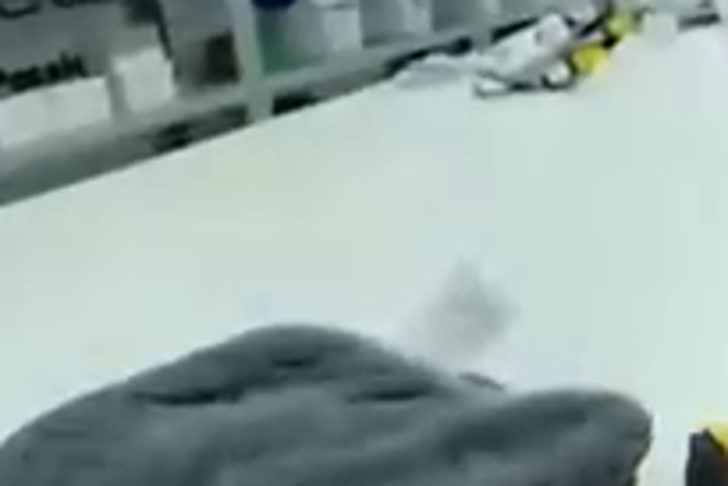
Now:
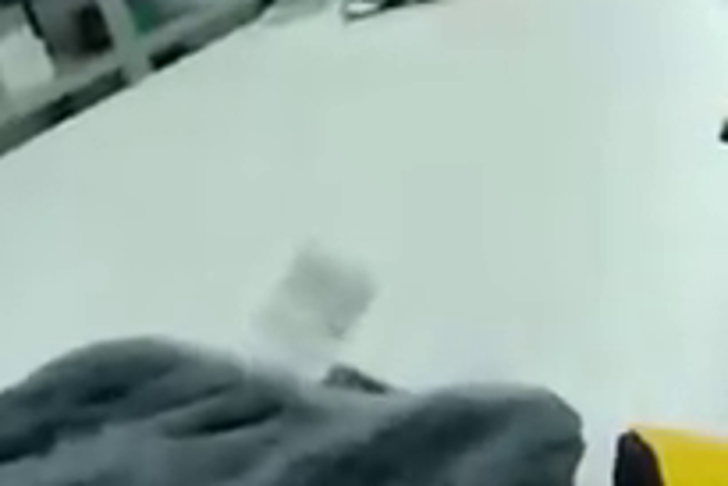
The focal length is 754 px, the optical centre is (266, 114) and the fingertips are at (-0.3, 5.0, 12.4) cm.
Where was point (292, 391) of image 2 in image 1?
[440, 379]
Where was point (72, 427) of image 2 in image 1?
[261, 383]
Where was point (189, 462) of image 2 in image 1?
[359, 419]
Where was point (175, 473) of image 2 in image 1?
[348, 425]
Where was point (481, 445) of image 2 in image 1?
[578, 425]
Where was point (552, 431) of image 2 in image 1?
[629, 422]
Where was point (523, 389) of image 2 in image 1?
[611, 392]
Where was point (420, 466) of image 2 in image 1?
[535, 435]
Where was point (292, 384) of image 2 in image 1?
[440, 374]
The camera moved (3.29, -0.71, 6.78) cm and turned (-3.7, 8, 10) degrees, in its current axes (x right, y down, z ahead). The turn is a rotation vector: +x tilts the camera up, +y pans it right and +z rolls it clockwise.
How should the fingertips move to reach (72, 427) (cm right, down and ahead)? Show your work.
In image 1: (261, 383)
Lens distortion: too large to triangulate
Depth: about 20.1 cm
Right of the camera: about -5.7 cm
Down from the camera: about 9.1 cm
Offset = (right, down, depth) - fingertips = (-5.7, 9.1, 20.1) - (-0.3, 5.0, 12.4) = (-5.4, 4.1, 7.7) cm
Between the fingers? no
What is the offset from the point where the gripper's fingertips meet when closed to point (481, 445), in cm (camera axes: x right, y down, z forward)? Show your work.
In image 1: (578, 425)
Lens distortion: significant, but it mostly cancels in the depth
Corrected for the turn = (578, 425) rotated by (3.7, -8, -10) degrees = (497, 311)
Parallax in y = 311 - 445 = -134 px
Pixels from centre = 311 - 114 = 197 px
Depth = (focal length * move down - pixels from centre * move ahead) / parallax = (754 * (-0.71) - 197 * 6.78) / (-134) = (-535.34 - 1335.66) / (-134) = -1871 / (-134) = 14.0 cm
Right of the camera: about 4.4 cm
Down from the camera: about 6.8 cm
Offset = (right, down, depth) - fingertips = (4.4, 6.8, 14.0) - (-0.3, 5.0, 12.4) = (4.7, 1.8, 1.6) cm
Between the fingers? no
